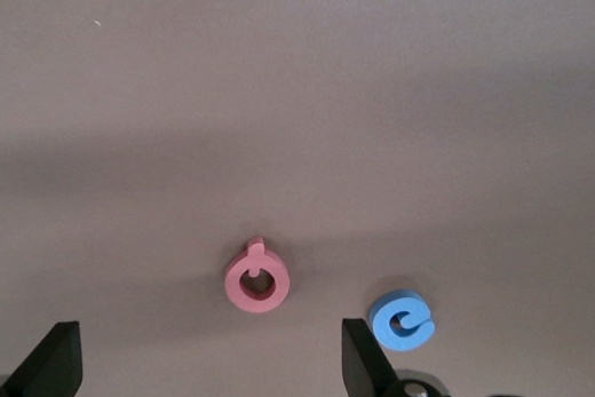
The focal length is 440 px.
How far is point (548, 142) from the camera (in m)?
0.213
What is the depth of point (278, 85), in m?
0.208
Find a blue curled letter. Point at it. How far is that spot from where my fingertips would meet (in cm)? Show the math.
Where the fingertips would meet: at (211, 327), depth ≈ 16.4 cm
Blue curled letter: at (401, 320), depth ≈ 22.9 cm
Forward = object depth − fingertip depth = 22.9 − 16.4 = 6.5 cm
Right of the fingertips ≈ 9.4 cm
Down from the fingertips ≈ 2.1 cm
Distance = √(forward² + right² + down²) = √(6.5² + 9.4² + 2.1²) = 11.6 cm
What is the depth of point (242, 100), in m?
0.210
